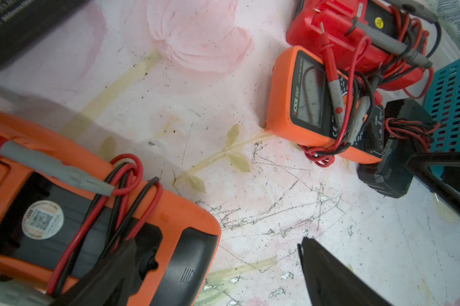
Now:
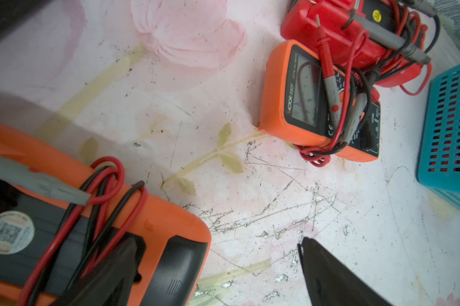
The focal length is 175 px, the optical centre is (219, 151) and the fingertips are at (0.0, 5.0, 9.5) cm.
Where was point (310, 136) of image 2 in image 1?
[315, 137]
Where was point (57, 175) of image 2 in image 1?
[84, 168]
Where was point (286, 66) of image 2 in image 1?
[292, 71]
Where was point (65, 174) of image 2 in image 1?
[91, 168]
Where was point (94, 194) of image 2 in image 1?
[116, 187]
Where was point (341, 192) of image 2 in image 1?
[345, 192]
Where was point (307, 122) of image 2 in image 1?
[312, 123]
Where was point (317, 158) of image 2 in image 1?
[321, 159]
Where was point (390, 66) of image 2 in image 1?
[393, 70]
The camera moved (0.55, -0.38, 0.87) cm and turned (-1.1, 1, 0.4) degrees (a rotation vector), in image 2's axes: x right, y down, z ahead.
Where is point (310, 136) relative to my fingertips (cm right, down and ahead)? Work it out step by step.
Same point in image 1: (315, 137)
Lens distortion: small
Without the rotation = (315, 137) rotated by (1.1, -1, -0.4) degrees = (311, 133)
Shift in y = 133 - 136 = -3 px, too small to triangulate
Depth: about 16.0 cm
Right of the camera: about 8.4 cm
Down from the camera: about -1.2 cm
Offset = (right, down, depth) - fingertips = (8.4, -1.2, 16.0) - (0.0, 5.0, 9.5) = (8.4, -6.2, 6.5) cm
Between the fingers? no
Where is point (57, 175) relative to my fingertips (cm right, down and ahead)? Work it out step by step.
Same point in image 1: (84, 168)
Lens distortion: small
Without the rotation = (84, 168) rotated by (1.1, -1, -0.4) degrees = (79, 166)
Shift in x = 79 - 57 = 22 px
Pixels from centre = 79 - 219 = -140 px
Depth = (focal length * move right - pixels from centre * move ahead) / shift = (175 * 0.55 - (-140) * 0.87) / 22 = (96.25 - (-121.8)) / 22 = 218.05 / 22 = 9.9 cm
Right of the camera = (x - centre x) * depth / focal length = (57 - 219) * 9.9 / 175 = -9.2 cm
Down from the camera = (y - centre y) * depth / focal length = (175 - 151) * 9.9 / 175 = 1.4 cm
Offset = (right, down, depth) - fingertips = (-9.2, 1.4, 9.9) - (0.0, 5.0, 9.5) = (-9.2, -3.6, 0.4) cm
Between the fingers? no
